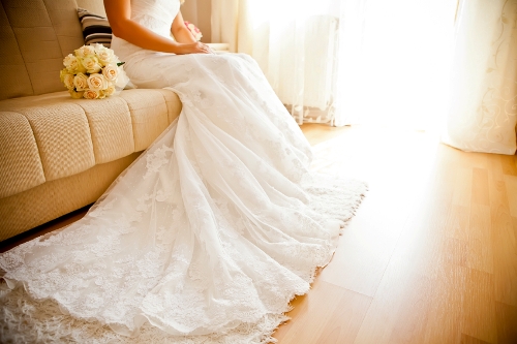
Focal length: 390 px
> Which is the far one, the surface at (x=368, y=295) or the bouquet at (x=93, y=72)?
The bouquet at (x=93, y=72).
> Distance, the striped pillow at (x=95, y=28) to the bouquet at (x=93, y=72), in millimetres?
525 millimetres.
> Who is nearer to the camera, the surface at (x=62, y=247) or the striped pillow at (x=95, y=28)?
The surface at (x=62, y=247).
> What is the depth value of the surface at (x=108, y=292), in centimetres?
106.2 centimetres.
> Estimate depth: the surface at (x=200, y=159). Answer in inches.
53.8 inches.
